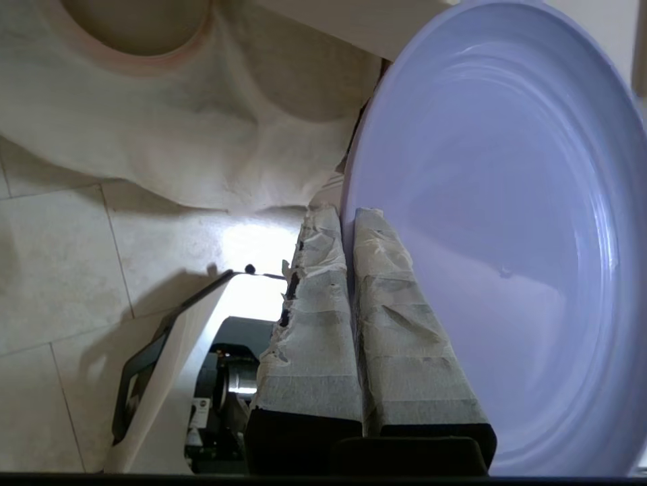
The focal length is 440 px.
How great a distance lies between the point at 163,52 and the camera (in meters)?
0.59

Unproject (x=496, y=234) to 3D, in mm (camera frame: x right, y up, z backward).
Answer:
(74, 4, -187)

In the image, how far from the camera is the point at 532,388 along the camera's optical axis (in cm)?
19.0

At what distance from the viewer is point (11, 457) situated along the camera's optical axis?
89.3 centimetres

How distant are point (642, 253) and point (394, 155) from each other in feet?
0.47

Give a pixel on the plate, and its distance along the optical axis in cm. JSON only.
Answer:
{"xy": [518, 236], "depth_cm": 19.3}

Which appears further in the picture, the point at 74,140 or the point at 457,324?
the point at 74,140

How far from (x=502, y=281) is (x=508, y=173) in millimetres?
47

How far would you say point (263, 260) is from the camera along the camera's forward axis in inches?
44.97

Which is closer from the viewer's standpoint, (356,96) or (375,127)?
(375,127)

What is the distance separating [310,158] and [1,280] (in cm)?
71.1

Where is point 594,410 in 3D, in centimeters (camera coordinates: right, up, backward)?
(12.1, -7.5, -19.6)

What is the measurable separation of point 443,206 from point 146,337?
99.9 cm

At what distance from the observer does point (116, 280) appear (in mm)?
991

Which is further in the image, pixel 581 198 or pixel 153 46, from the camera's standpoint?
pixel 153 46

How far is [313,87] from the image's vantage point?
686mm

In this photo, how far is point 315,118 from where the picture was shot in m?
0.69

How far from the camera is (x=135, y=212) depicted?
1.00 meters
